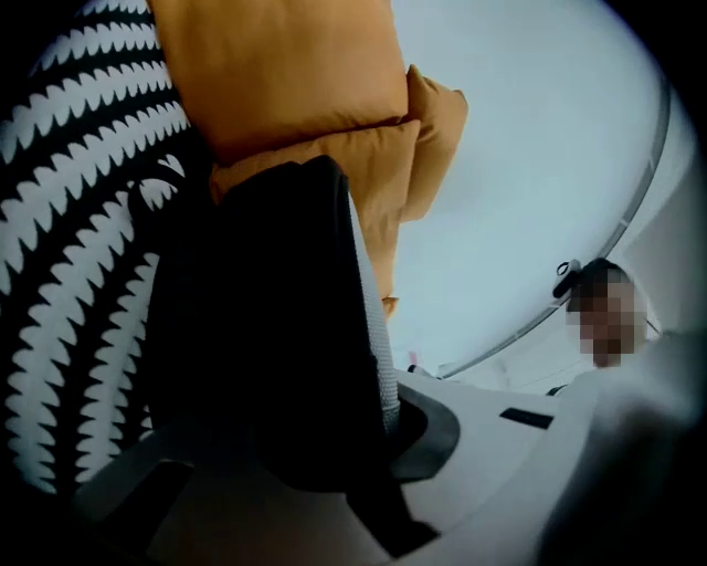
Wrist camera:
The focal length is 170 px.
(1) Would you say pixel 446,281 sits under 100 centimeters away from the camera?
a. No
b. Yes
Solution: b.
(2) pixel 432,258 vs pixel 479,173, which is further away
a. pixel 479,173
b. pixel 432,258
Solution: b.
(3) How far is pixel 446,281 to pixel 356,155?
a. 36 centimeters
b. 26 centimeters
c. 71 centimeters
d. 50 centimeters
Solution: c.
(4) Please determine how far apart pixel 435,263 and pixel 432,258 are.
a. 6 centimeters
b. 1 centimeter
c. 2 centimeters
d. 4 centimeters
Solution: d.
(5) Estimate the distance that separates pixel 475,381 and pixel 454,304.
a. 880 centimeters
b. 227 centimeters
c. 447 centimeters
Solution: b.
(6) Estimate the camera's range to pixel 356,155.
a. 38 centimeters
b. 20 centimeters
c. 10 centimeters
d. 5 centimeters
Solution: b.
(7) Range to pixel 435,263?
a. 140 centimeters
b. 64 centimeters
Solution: b.
